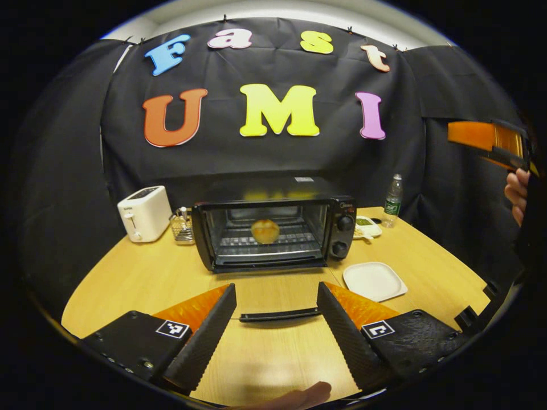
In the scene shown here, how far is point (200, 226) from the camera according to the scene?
0.329 metres

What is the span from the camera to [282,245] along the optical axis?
429 millimetres

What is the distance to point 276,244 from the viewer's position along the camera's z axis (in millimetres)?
438

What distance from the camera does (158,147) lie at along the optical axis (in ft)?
2.039

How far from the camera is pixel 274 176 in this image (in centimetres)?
72.9

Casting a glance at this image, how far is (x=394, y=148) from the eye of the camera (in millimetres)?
721

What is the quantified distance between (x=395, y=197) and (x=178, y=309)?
638mm

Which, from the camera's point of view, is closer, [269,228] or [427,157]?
[269,228]

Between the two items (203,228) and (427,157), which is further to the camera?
(427,157)

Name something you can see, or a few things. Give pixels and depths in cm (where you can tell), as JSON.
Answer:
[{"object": "black electric oven", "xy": [270, 225], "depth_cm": 41.8}, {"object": "white toaster", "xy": [143, 212], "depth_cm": 44.5}, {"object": "water bottle", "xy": [394, 200]}, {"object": "white plate", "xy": [374, 281], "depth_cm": 32.8}, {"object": "wire basket", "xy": [180, 225]}, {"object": "door handle", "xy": [280, 314], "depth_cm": 25.8}]

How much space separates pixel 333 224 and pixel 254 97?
638 mm

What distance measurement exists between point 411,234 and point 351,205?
39.1 centimetres

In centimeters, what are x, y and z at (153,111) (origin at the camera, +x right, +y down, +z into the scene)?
(-52.8, -46.4, 56.5)

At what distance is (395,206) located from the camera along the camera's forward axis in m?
0.514

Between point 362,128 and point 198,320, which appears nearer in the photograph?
point 198,320

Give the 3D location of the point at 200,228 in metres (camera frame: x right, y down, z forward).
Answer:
(-0.141, 0.050, 0.330)

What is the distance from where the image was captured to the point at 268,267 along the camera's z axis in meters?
0.379

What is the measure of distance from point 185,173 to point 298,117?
53.0 centimetres
